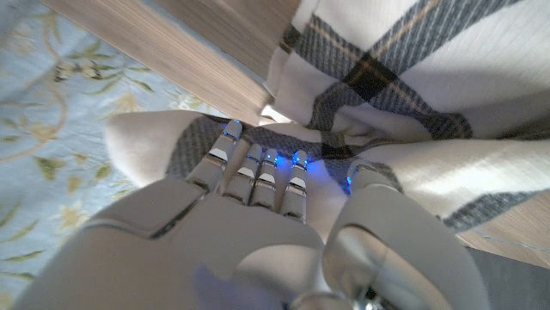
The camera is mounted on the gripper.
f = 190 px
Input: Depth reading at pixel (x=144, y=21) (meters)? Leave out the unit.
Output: 0.307
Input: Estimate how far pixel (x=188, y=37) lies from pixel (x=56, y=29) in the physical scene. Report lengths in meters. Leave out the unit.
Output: 0.387
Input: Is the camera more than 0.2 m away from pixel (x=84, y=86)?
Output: Yep.
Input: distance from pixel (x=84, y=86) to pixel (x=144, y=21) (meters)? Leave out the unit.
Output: 0.264
